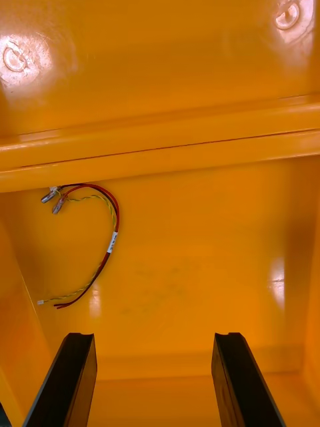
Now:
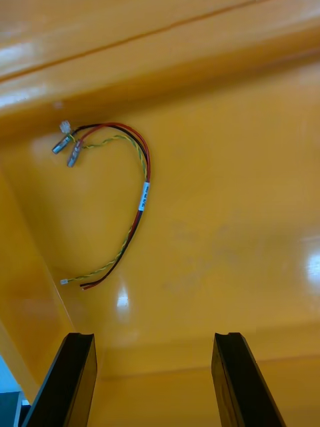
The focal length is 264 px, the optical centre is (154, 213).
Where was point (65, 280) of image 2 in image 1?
[41, 301]
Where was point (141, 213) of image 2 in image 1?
[109, 254]
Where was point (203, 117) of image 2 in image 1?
[163, 188]
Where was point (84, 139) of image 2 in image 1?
[68, 194]
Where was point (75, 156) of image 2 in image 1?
[59, 206]
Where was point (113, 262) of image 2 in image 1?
[82, 289]
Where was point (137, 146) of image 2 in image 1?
[109, 205]
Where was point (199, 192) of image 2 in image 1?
[156, 242]
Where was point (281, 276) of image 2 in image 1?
[217, 310]
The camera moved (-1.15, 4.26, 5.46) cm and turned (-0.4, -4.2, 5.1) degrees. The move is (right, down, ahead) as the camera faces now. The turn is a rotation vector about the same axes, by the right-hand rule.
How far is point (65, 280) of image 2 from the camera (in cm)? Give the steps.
In image 1: (41, 301)
Lens distortion: small
Without the rotation = (41, 301) rotated by (0.4, 4.2, -5.1) degrees = (71, 305)
Parallax in y = 305 - 280 = 25 px
Pixels from centre = 305 - 213 = 92 px
Depth = (focal length · move down - pixels from centre · move ahead) / parallax = (264 · 4.26 - 92 · 5.46) / 25 = (1124.64 - 502.32) / 25 = 622.32 / 25 = 24.9 cm
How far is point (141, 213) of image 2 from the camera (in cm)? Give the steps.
In image 1: (109, 254)
Lens distortion: small
Without the rotation = (109, 254) rotated by (0.4, 4.2, -5.1) degrees = (132, 255)
Parallax in y = 255 - 213 = 42 px
Pixels from centre = 255 - 213 = 42 px
Depth = (focal length · move down - pixels from centre · move ahead) / parallax = (264 · 4.26 - 42 · 5.46) / 42 = (1124.64 - 229.32) / 42 = 895.32 / 42 = 21.3 cm
